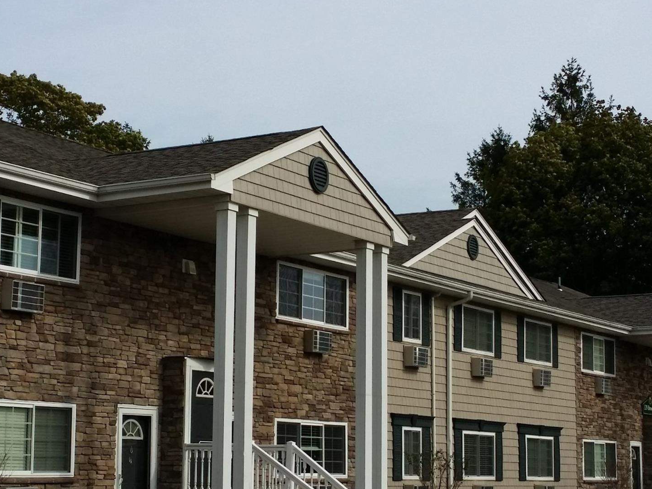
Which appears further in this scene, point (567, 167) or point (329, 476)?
point (567, 167)

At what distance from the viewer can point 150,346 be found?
686 inches

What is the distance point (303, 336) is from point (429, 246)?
4887 mm

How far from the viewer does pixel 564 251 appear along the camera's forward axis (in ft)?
155

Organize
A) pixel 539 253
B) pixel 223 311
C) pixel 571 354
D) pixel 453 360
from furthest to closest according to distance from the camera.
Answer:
pixel 539 253 > pixel 571 354 > pixel 453 360 > pixel 223 311

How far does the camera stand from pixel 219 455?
604 inches

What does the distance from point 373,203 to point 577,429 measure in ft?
39.6

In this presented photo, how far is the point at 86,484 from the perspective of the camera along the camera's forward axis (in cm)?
1610

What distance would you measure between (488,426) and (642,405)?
787 centimetres

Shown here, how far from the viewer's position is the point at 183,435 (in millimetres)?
17480

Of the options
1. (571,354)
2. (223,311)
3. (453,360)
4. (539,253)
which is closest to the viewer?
(223,311)

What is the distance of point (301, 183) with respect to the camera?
56.5ft

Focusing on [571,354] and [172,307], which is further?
[571,354]

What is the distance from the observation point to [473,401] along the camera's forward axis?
2466 cm

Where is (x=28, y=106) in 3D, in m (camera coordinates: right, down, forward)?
(-9.89, -4.60, 40.40)

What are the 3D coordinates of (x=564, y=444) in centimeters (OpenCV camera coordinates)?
(545, 457, 2788)

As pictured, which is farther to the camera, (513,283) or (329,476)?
(513,283)

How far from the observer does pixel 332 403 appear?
21161 millimetres

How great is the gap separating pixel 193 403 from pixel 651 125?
117ft

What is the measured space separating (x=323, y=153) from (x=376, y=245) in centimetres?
194

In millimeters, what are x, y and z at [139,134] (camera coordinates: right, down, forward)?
(-6853, -4054, 44748)

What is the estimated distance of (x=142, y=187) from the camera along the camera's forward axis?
51.4 feet

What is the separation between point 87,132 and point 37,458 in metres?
27.0
